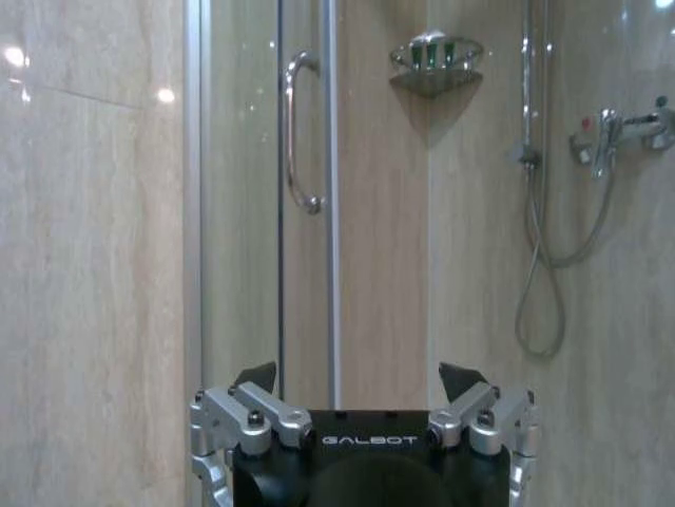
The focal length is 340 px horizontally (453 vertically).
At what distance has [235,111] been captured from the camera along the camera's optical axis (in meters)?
0.834

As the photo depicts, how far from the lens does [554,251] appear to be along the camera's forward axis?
96.4 cm

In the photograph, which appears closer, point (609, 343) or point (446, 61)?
point (609, 343)

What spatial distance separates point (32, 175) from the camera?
623 millimetres

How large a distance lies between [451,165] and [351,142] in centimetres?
38.3

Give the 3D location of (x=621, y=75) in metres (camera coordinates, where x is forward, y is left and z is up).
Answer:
(0.849, -0.688, 0.333)

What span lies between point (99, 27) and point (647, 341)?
1308 millimetres

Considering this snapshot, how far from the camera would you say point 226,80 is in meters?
0.817

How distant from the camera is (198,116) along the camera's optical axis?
772mm

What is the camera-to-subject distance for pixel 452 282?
1209 mm

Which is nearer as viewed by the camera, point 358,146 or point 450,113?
point 358,146

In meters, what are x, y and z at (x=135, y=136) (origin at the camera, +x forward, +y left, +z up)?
(0.722, 0.433, 0.189)

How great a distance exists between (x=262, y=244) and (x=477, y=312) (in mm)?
717

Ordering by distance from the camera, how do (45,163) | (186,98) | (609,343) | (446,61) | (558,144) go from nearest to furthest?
(45,163) < (186,98) < (609,343) < (558,144) < (446,61)

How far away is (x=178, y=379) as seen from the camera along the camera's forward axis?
0.769 metres

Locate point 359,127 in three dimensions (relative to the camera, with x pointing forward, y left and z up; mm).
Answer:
(1095, -55, 308)

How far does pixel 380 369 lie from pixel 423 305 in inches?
10.21

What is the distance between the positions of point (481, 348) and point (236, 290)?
30.97 inches

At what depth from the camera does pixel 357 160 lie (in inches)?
42.88

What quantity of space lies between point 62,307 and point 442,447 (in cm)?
76.5

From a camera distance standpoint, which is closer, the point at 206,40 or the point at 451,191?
the point at 206,40

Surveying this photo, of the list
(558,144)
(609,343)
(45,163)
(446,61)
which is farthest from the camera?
(446,61)

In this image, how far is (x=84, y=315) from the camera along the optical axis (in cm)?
66.8
